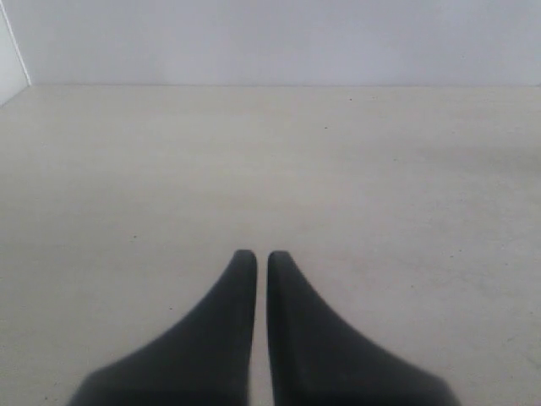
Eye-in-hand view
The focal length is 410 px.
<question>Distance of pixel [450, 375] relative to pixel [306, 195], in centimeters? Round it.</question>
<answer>21 cm</answer>
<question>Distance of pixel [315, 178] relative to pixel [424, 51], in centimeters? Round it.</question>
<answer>30 cm</answer>
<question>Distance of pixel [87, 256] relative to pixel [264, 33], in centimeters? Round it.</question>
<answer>40 cm</answer>
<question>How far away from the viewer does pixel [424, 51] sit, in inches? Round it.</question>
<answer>24 in</answer>
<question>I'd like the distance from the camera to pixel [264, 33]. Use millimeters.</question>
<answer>605 mm</answer>
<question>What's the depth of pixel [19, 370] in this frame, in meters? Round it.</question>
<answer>0.28 m</answer>
